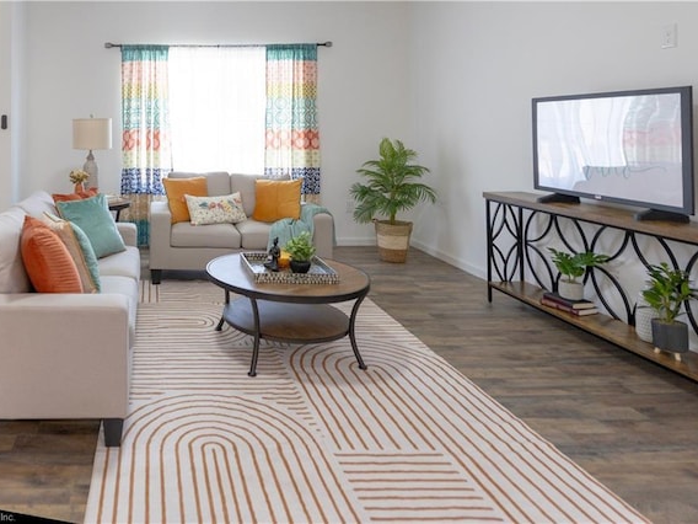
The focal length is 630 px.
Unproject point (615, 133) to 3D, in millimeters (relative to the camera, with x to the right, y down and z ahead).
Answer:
(1478, -713, 3477)

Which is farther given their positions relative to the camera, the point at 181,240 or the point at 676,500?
the point at 181,240

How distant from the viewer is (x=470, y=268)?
5.88 m

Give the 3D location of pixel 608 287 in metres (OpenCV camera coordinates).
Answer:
(1.59, 0.15, 3.83)

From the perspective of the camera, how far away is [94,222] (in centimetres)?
406

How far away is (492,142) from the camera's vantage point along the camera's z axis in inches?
214

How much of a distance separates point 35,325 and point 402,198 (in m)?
4.70

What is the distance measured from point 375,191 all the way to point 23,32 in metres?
4.15

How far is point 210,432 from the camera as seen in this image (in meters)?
2.43

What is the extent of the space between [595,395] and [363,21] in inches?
228

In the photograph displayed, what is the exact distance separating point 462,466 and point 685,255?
1849mm

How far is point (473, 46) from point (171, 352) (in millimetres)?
3973

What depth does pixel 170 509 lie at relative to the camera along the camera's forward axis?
189cm

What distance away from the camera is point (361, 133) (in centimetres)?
756

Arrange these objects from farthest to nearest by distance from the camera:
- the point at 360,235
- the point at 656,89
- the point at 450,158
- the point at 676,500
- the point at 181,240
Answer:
the point at 360,235 > the point at 450,158 > the point at 181,240 > the point at 656,89 > the point at 676,500

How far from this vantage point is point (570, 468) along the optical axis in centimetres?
216

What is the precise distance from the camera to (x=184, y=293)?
4.93 meters

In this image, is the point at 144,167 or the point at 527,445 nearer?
the point at 527,445

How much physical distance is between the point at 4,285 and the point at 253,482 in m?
1.19

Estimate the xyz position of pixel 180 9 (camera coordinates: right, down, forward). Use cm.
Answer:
(-189, -282, 712)

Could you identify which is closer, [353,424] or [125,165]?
[353,424]

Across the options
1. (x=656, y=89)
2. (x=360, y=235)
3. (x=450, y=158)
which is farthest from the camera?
(x=360, y=235)

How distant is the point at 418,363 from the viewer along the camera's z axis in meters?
3.30
